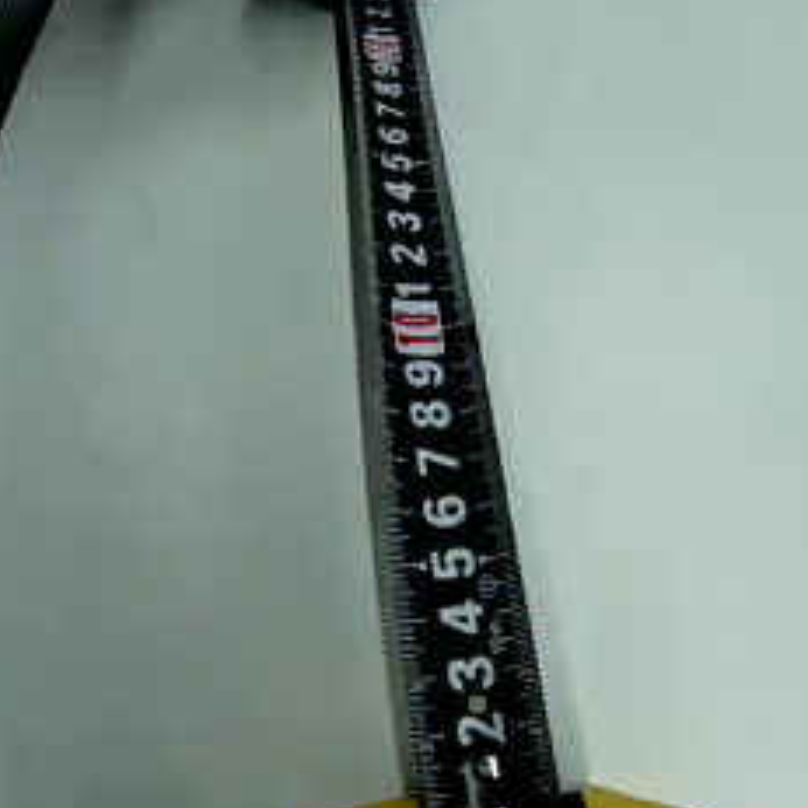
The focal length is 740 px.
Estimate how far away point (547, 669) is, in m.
0.132
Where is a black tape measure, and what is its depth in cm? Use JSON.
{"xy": [459, 617], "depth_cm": 12.0}
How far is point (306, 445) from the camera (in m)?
0.150
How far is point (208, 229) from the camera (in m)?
0.172
